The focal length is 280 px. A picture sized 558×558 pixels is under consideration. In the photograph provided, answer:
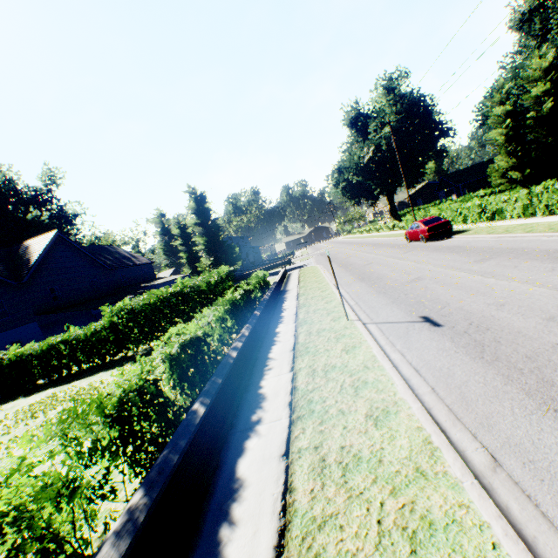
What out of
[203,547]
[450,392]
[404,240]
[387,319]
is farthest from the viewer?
[404,240]

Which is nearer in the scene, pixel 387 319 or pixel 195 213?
pixel 387 319

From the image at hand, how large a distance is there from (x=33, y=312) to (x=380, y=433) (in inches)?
1131

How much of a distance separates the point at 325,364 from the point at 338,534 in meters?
3.81

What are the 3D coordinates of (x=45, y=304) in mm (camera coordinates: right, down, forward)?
(-20154, 2223, 24109)

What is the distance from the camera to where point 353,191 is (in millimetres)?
52156

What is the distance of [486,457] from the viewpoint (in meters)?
3.23

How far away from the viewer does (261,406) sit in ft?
18.5

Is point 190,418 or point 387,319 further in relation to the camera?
point 387,319

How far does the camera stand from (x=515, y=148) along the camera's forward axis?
30.6 meters

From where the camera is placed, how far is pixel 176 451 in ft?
12.7

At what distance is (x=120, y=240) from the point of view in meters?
44.7

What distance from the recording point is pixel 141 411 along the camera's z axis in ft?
14.3

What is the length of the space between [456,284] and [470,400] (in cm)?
626

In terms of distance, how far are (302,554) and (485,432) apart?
2631mm

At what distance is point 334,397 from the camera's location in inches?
203

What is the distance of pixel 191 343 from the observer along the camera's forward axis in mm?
6438

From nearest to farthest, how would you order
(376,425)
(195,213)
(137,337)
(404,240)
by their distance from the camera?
1. (376,425)
2. (137,337)
3. (404,240)
4. (195,213)

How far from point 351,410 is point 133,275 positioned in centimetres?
3866

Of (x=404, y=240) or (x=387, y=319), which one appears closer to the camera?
(x=387, y=319)

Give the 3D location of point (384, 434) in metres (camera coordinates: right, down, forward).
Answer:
(1.48, 2.17, 3.89)

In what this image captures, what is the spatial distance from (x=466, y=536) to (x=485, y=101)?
4135cm

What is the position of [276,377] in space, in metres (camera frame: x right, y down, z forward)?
(-0.05, 2.36, 6.72)
